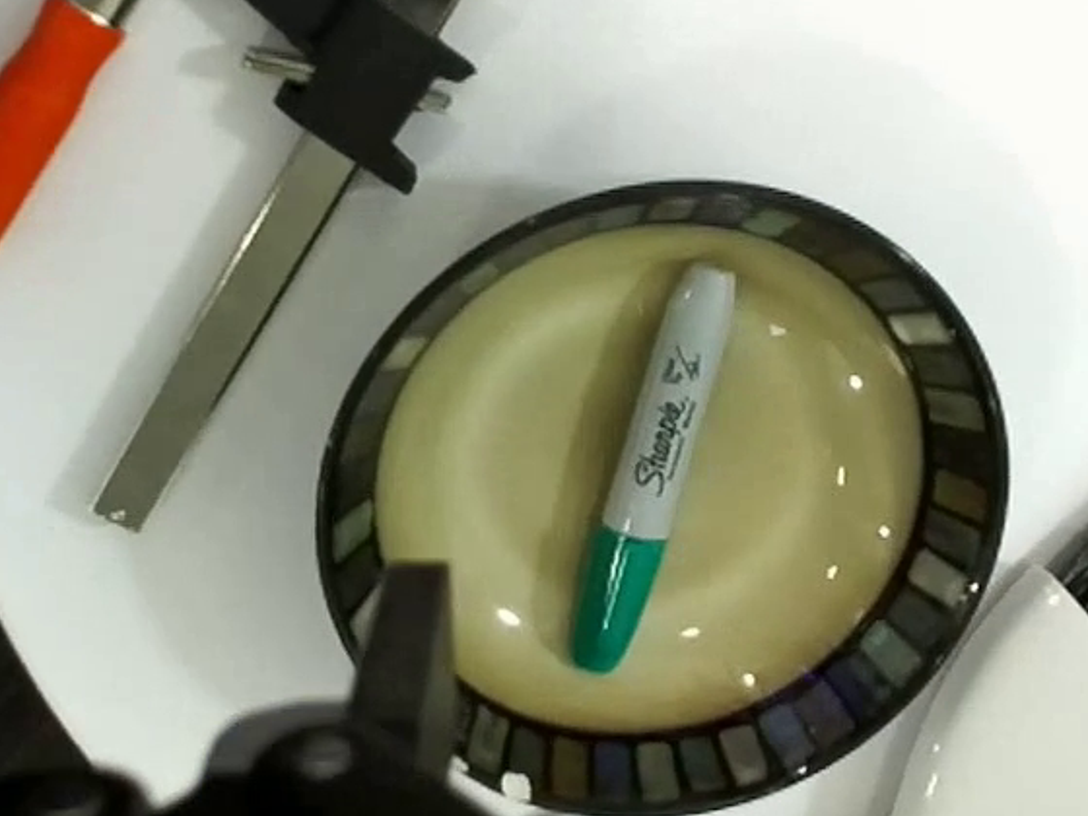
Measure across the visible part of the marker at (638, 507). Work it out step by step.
True size ≈ 12.8 cm
Edge pixels: (586, 669), (715, 268)
Apparent size = sqrt((715 - 586)^2 + (669 - 268)^2) = 421 px
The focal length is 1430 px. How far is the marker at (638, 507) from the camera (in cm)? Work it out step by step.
Distance = focal length * true size / apparent size = 1430 * 12.8 / 421 = 43.5 cm
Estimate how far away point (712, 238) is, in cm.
40.0
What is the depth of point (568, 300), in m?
0.41
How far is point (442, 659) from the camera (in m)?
0.14
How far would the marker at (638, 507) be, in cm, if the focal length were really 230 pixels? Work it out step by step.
Distance = focal length * true size / apparent size = 230 * 12.8 / 421 = 7.0 cm
